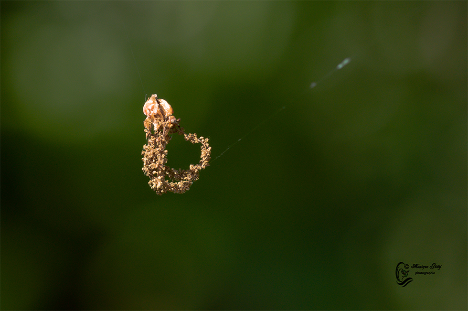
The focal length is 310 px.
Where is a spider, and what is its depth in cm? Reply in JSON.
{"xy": [157, 112], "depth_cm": 7.7}
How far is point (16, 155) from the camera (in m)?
0.110
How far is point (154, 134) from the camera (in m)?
0.078
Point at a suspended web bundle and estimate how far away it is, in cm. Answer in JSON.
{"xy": [159, 151], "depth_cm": 7.6}
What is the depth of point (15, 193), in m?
0.110
